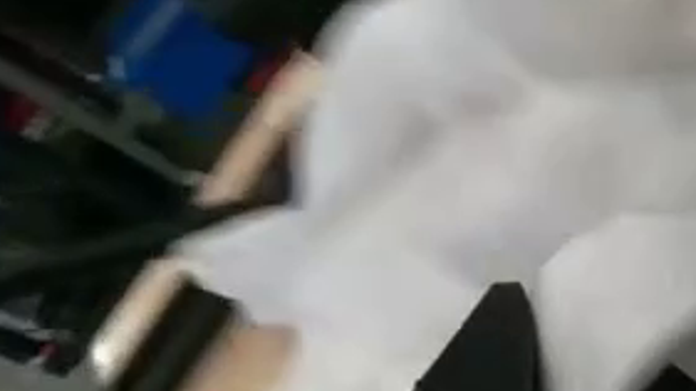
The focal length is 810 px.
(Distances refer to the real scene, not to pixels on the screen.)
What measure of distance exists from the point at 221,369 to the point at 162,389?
5.8 cm

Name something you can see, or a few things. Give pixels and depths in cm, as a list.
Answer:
- white garment (583, 352): 8.3 cm

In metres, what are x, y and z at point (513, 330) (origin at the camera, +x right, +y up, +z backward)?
(0.019, -0.015, -0.088)

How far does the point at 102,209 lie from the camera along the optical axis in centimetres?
251.2

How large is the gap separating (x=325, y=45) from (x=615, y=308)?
485mm

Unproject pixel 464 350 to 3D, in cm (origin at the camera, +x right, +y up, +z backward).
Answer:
(1.2, -1.6, -8.3)

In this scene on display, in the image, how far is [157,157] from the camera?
252.1cm

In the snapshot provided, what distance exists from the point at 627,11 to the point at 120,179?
95.02 inches

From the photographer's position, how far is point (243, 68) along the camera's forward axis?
2102 millimetres

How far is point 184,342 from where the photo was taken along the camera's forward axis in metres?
0.596

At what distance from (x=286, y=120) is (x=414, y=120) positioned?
37.5 cm

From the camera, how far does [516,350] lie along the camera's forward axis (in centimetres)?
8.2

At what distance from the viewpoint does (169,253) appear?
56.3cm

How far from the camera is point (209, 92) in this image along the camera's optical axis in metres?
2.105

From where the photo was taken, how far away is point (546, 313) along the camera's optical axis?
0.306ft
